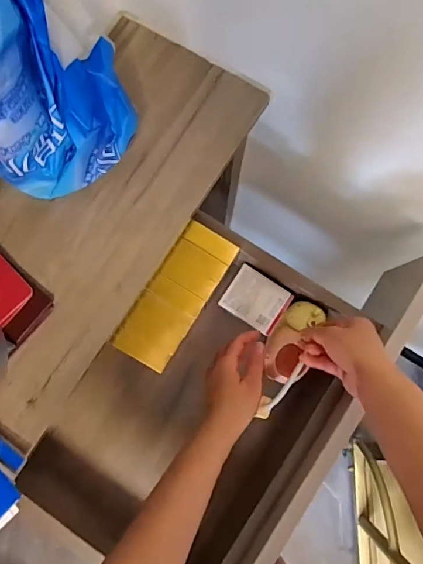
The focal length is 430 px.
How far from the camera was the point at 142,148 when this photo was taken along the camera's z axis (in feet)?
1.620

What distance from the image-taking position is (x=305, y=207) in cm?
76.1

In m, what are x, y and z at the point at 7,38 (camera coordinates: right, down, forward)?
(-0.158, -0.187, 0.319)

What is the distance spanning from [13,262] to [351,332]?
0.375m

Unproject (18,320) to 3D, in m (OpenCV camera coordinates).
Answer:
(-0.214, 0.042, 0.457)

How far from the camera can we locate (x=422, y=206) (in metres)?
0.587

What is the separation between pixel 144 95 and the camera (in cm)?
49.7

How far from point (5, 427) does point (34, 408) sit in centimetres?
3.5

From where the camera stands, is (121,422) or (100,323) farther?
(121,422)

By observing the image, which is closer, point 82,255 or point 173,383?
point 82,255

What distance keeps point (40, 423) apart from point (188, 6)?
1.594 feet

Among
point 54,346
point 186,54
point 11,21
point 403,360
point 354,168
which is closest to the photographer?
point 11,21

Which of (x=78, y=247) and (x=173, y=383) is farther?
(x=173, y=383)

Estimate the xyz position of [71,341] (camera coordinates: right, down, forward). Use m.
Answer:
(-0.159, 0.067, 0.470)

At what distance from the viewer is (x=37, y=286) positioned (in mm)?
468

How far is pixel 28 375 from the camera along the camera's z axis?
1.505ft

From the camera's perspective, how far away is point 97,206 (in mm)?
491

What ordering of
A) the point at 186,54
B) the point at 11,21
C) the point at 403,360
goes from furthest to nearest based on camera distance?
the point at 403,360 > the point at 186,54 > the point at 11,21

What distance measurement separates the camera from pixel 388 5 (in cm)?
47.7

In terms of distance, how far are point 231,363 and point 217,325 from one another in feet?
0.500

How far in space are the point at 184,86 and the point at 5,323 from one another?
1.119 feet

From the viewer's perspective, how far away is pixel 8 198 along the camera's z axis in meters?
0.491

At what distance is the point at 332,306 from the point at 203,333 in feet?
0.617
